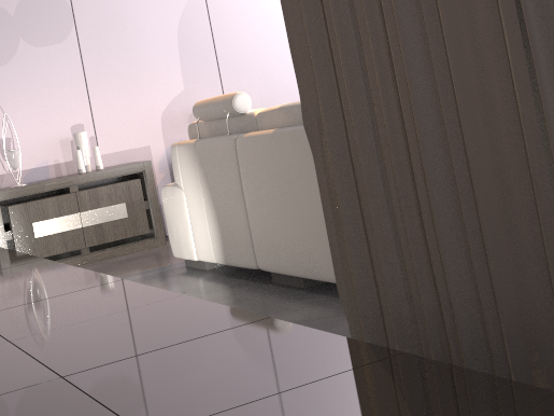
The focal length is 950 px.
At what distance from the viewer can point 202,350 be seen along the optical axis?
202cm

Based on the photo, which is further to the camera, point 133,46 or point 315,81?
point 133,46

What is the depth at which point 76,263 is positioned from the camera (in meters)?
5.90

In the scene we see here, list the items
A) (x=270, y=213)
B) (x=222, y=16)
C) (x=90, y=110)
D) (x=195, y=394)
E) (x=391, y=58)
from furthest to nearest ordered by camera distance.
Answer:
(x=222, y=16), (x=90, y=110), (x=270, y=213), (x=391, y=58), (x=195, y=394)

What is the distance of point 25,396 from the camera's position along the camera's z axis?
74.7 inches

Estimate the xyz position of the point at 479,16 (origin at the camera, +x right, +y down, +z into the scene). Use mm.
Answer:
(342, -324, 1628)

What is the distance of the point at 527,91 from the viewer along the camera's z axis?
1.56m

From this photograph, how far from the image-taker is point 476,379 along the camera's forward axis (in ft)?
5.10

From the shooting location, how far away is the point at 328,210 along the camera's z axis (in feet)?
7.18

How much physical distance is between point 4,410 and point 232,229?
2591 mm

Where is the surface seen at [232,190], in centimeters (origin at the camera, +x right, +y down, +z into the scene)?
(-20, -8, 429)

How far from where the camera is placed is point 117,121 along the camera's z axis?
6441 mm

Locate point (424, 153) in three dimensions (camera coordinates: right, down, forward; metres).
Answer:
(0.27, -0.10, 1.82)

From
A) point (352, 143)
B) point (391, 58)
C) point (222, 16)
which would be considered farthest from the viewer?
point (222, 16)

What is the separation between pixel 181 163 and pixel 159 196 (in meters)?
1.86

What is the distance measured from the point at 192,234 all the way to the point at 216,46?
2.32 metres

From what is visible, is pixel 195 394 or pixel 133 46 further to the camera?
pixel 133 46

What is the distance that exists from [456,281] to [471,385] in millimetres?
335

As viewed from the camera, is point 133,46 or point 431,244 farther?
point 133,46

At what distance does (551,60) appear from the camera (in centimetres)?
151

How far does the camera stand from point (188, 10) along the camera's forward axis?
21.9 feet

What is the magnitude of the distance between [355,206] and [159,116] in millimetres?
4627

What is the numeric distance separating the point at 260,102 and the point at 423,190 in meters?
5.16
